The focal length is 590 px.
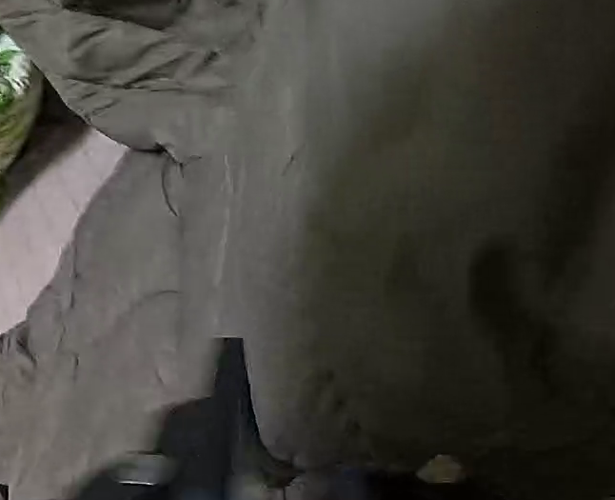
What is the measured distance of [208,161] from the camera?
27.7cm

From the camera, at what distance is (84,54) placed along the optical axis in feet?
1.070

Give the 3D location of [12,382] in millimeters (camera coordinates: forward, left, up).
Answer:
(346, 192, -91)

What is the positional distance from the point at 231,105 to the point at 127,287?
0.107 meters

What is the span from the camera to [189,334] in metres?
0.240

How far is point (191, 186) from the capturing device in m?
0.281

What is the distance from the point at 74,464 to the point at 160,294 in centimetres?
9.7

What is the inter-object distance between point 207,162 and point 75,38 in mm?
134

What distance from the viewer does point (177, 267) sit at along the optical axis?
26.6 centimetres

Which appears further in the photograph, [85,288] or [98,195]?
[98,195]

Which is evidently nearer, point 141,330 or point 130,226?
point 141,330

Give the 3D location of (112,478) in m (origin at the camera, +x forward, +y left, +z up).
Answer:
(0.079, 0.028, -0.035)

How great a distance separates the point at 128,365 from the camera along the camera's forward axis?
264mm

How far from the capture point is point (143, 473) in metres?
0.080

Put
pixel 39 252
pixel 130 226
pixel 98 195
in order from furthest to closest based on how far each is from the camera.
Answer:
pixel 39 252 > pixel 98 195 > pixel 130 226

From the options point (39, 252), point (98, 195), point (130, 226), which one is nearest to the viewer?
point (130, 226)

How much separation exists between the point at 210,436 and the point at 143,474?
0.015 m

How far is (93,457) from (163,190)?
0.462ft

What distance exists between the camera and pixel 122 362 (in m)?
0.269

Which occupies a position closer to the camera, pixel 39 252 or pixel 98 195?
pixel 98 195

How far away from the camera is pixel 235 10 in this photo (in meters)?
0.328

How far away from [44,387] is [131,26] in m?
0.224

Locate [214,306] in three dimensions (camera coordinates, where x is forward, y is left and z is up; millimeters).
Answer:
(233, 37, -23)
